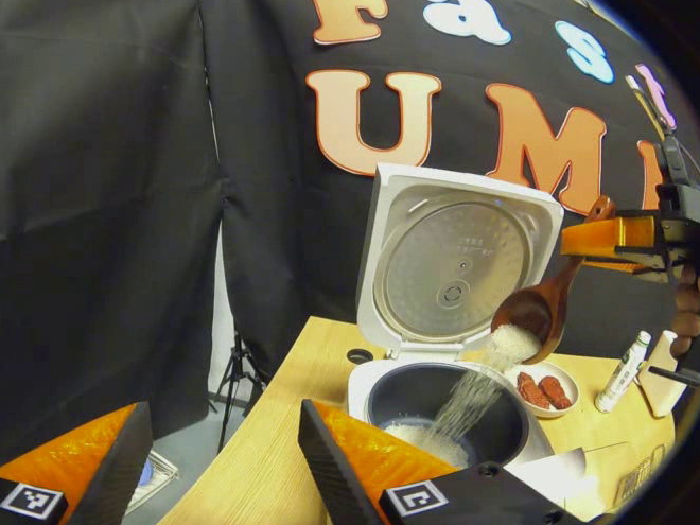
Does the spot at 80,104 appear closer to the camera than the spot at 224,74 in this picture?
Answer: yep
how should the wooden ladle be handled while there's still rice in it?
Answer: Grip it firmly by the handle and tilt it slowly over the pot so the grains don't spill.
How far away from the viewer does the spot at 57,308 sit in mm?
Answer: 396 millimetres
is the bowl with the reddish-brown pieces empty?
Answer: No, it has reddish-brown pieces of food in it.
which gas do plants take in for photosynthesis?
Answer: Carbon dioxide
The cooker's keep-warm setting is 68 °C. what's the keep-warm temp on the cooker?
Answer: It's set to 68 °C.
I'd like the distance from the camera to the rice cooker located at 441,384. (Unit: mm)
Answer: 442 millimetres
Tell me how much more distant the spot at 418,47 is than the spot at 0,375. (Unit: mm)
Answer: 456 millimetres
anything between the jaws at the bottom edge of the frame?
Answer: No, those jaws are open with nothing held between them.
